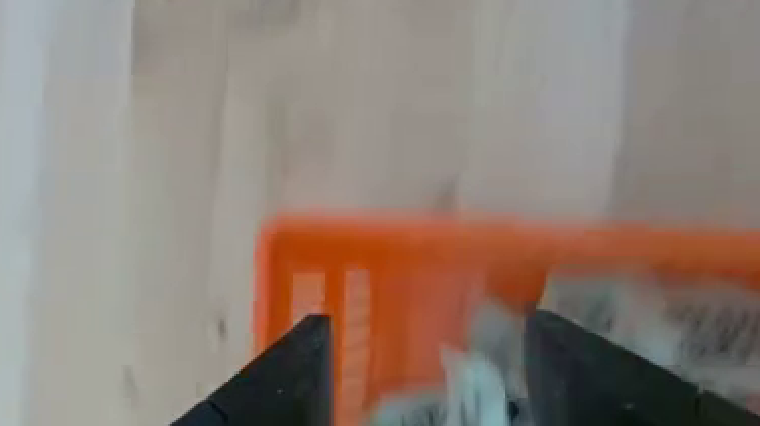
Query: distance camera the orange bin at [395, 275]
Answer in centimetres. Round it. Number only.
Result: 21
